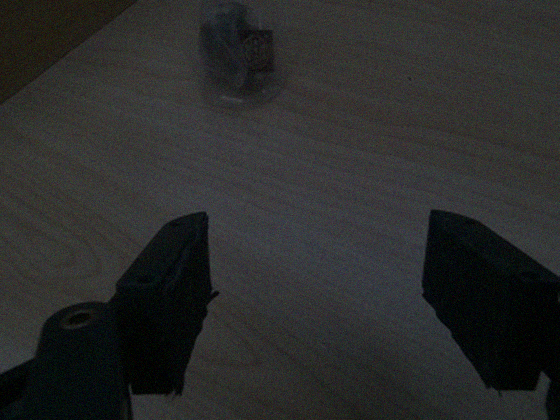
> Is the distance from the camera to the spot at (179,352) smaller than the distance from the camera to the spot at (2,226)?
Yep.
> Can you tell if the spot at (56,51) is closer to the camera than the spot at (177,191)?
Nope.
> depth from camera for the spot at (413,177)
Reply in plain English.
The spot at (413,177) sits about 16.5 cm away.
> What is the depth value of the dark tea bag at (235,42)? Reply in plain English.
I'd say 17.6 cm.
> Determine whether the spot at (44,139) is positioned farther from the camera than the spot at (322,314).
Yep.
